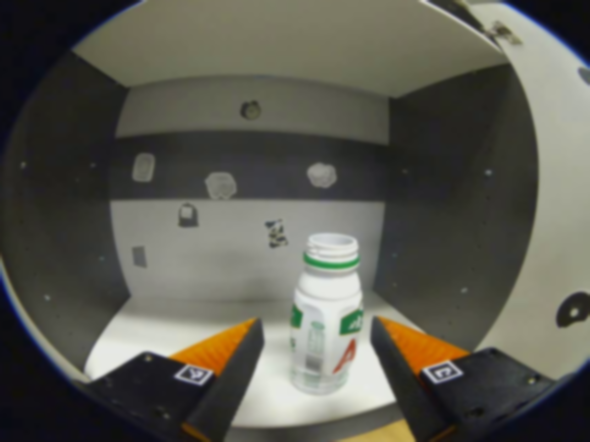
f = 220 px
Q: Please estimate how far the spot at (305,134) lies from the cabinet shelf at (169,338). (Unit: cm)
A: 40.7 cm
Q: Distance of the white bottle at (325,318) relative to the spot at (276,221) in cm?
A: 23.2 cm
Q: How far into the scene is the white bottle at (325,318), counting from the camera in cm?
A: 12.0 cm
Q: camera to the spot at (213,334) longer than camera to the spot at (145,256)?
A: no
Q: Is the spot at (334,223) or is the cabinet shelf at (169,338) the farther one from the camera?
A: the spot at (334,223)
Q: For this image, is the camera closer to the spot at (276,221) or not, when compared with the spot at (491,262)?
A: no
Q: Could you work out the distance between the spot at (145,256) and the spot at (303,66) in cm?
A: 42.5 cm
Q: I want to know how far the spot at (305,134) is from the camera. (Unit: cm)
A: 31.8 cm
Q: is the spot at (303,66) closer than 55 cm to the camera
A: yes
